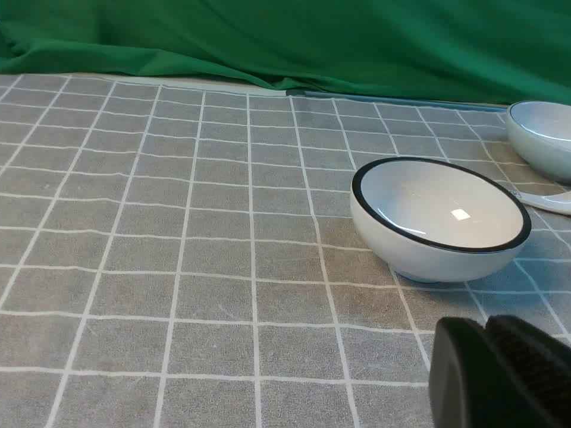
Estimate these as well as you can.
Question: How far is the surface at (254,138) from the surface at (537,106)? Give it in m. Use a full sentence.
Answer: distance from the surface at (254,138) to the surface at (537,106) is roughly 0.300m

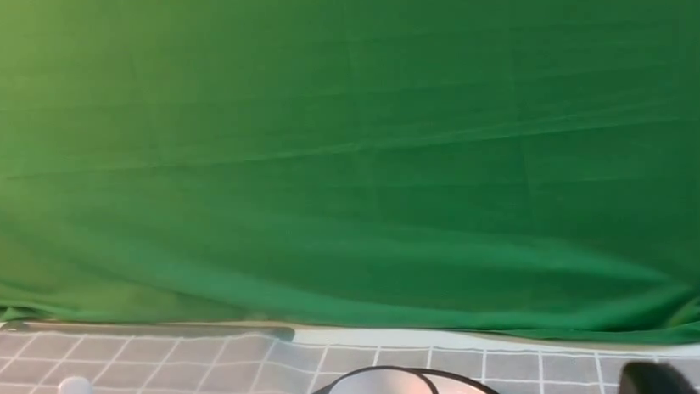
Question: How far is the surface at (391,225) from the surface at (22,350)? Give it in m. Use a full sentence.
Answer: distance from the surface at (391,225) to the surface at (22,350) is roughly 0.358m

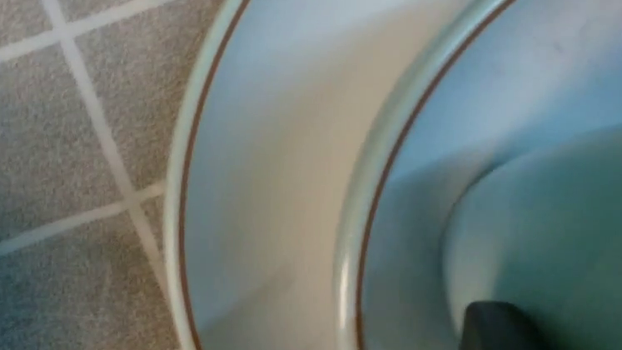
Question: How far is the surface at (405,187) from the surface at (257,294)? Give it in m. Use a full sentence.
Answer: distance from the surface at (405,187) to the surface at (257,294) is roughly 0.037m

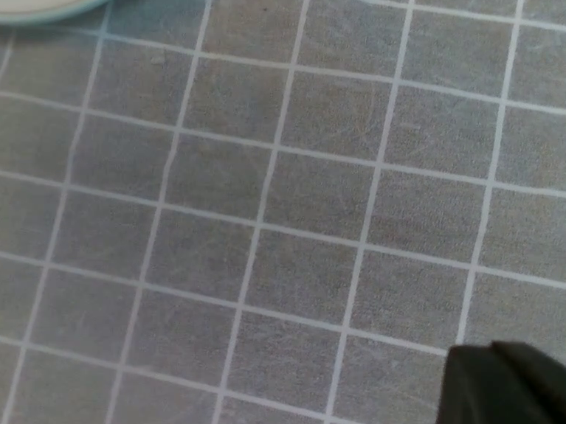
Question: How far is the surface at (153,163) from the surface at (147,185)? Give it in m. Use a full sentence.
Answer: distance from the surface at (153,163) to the surface at (147,185) is roughly 0.011m

